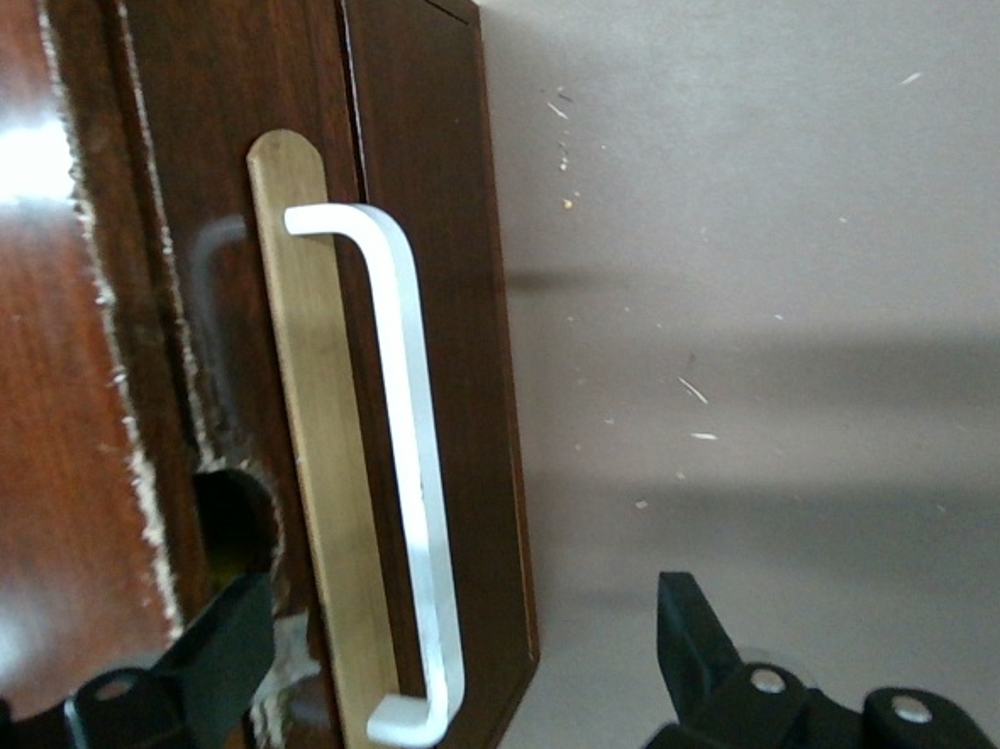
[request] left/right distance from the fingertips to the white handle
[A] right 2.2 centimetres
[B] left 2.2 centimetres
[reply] B
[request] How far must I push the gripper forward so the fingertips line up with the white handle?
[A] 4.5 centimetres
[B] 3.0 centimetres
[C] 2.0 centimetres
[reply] B
